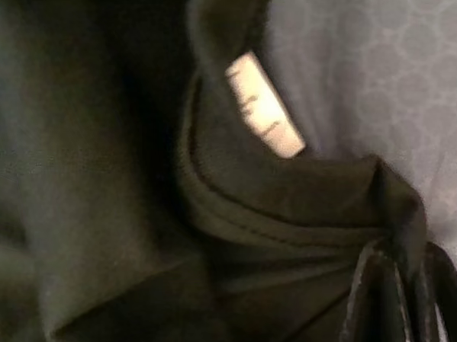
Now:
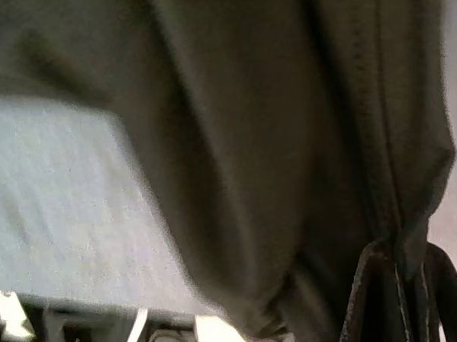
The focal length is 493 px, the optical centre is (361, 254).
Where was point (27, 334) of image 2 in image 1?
out of view
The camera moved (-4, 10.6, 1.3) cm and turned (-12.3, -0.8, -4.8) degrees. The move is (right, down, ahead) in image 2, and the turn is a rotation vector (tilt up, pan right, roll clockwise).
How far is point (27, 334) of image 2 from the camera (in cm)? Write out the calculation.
In image 1: out of view, so can't triangulate
Depth by eye ≈ 69.8 cm
